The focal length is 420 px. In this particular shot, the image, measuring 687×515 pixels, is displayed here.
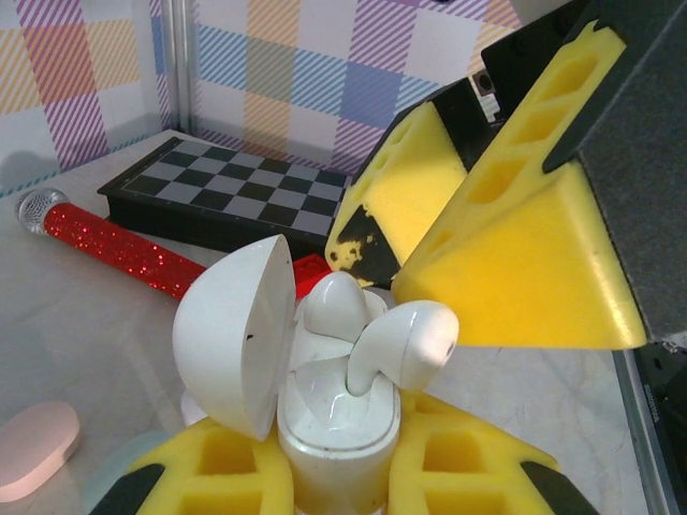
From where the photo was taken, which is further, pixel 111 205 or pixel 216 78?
pixel 216 78

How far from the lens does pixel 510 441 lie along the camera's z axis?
6.6cm

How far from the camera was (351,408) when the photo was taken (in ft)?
0.217

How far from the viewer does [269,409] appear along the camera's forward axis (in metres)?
0.067

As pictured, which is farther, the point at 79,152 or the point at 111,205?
the point at 79,152

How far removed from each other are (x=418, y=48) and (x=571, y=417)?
1.668 ft

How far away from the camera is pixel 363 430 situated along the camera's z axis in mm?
62

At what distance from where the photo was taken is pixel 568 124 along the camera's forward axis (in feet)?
0.215

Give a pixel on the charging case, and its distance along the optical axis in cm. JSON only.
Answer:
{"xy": [323, 435], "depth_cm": 6.2}

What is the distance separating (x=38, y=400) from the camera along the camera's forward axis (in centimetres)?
30.5

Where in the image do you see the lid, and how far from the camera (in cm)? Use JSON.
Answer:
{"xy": [234, 327], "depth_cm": 6.0}

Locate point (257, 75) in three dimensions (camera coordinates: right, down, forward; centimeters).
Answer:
(-13.5, -30.9, 70.6)

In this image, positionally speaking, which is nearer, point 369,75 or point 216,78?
point 369,75

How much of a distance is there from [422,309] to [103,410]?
321 millimetres

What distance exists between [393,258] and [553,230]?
74 millimetres

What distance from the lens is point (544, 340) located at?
72 mm

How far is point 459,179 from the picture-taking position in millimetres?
140

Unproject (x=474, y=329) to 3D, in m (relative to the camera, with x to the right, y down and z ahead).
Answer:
(0.025, 0.013, 0.077)

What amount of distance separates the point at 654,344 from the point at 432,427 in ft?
1.663
